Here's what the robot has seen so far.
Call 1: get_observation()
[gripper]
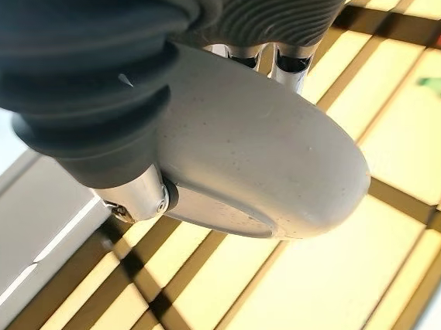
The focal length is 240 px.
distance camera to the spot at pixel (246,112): 80 millimetres.
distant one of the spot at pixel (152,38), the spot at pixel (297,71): The spot at pixel (297,71).
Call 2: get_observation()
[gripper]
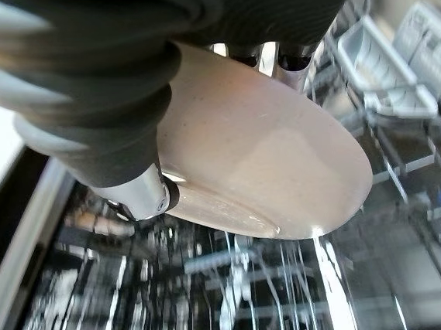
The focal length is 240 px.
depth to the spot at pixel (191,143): 86 millimetres.
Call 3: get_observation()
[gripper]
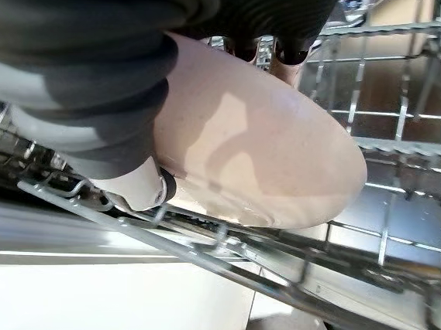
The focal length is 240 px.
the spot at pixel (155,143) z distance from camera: 85 millimetres.
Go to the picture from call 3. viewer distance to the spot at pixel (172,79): 78 millimetres.
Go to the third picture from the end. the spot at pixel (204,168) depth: 81 millimetres.
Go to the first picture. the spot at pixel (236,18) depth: 78 millimetres.
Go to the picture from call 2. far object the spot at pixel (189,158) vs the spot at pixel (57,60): The spot at pixel (189,158).
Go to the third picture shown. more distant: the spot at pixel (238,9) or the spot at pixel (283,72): The spot at pixel (283,72).
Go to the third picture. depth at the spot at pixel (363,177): 118 millimetres.
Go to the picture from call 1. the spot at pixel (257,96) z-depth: 80 millimetres.
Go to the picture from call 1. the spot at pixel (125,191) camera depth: 71 millimetres.
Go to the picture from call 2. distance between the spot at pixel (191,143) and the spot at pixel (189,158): 6 millimetres.
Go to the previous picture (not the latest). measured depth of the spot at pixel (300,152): 92 millimetres.
